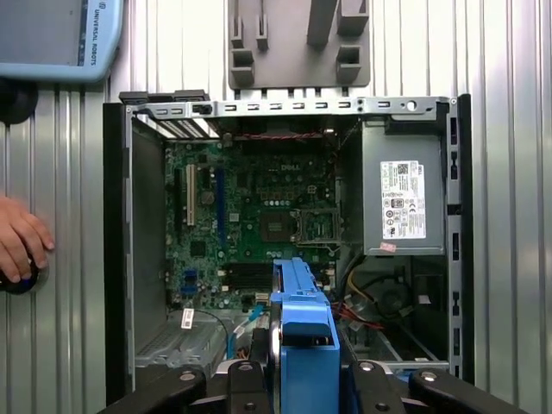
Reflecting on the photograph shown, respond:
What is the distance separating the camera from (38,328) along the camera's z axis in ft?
1.691

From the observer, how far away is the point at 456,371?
0.326 metres

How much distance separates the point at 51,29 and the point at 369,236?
1.729ft

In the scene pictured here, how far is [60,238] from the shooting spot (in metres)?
0.515

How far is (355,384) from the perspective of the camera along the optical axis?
0.328 feet

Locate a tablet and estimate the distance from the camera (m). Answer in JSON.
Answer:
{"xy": [52, 35], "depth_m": 0.486}

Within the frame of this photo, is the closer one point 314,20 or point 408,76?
point 314,20

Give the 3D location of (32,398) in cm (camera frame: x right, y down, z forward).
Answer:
(-37.2, 28.5, 51.5)

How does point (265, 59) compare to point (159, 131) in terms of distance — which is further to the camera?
point (265, 59)

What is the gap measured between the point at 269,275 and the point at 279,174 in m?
0.143

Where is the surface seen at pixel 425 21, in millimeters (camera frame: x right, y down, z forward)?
(221, -280, 498)

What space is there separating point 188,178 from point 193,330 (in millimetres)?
205

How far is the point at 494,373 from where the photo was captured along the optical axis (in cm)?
48.9

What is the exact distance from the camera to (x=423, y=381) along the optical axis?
102 millimetres

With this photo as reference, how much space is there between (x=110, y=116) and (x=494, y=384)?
610mm

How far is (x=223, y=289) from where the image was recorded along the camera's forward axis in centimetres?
46.5

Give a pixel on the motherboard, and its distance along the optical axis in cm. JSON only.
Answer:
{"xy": [250, 215], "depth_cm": 48.3}

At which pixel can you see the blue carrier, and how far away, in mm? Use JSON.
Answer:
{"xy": [301, 320], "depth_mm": 124}

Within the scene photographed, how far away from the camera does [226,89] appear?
0.508m

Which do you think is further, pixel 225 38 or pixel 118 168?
pixel 225 38
